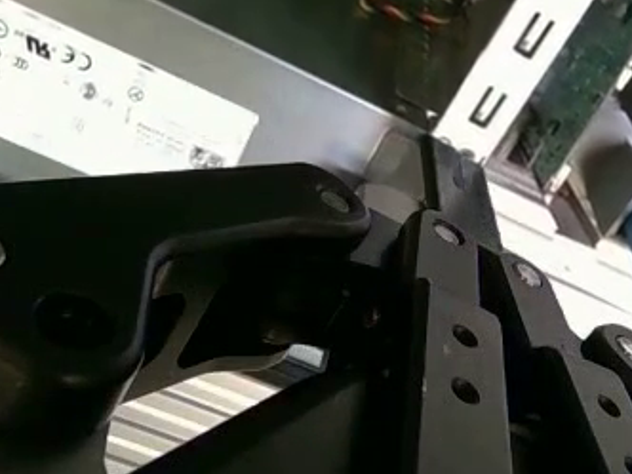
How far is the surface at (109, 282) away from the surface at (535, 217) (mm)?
221 mm
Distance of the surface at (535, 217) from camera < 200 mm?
no
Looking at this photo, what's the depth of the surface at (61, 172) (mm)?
237 mm
